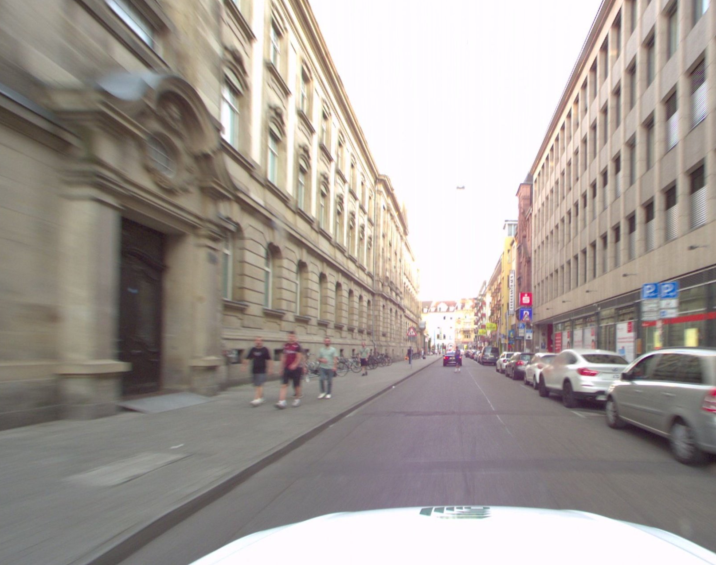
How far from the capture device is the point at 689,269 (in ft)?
40.9

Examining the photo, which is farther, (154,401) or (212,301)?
(212,301)

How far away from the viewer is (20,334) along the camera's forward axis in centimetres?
806

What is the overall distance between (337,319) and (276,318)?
1067 centimetres

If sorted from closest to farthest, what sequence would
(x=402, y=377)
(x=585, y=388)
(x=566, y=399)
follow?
(x=585, y=388) < (x=566, y=399) < (x=402, y=377)

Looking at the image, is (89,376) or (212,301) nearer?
(89,376)

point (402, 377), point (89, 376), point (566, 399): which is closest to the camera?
point (89, 376)

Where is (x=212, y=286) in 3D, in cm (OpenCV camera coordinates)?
(-361, 20, 1243)

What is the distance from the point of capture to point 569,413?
935cm

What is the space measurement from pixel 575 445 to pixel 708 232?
10.1 m

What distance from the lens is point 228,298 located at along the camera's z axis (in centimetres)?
1660

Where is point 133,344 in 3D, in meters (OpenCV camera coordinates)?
(-4.87, 1.48, 10.89)

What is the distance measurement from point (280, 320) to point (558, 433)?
14568 mm

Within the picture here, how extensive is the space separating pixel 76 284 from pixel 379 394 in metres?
8.99

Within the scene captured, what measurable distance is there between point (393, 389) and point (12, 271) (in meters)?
12.1

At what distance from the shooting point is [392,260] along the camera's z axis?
48319 millimetres

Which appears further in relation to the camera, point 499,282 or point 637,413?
point 499,282

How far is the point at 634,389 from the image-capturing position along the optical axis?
20.8 feet

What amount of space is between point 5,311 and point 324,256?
17.9 metres

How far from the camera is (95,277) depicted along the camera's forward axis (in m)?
8.88

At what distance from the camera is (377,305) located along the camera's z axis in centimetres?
4033

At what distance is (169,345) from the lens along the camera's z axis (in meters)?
11.8

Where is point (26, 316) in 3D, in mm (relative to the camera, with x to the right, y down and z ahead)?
(-5123, 633, 8168)
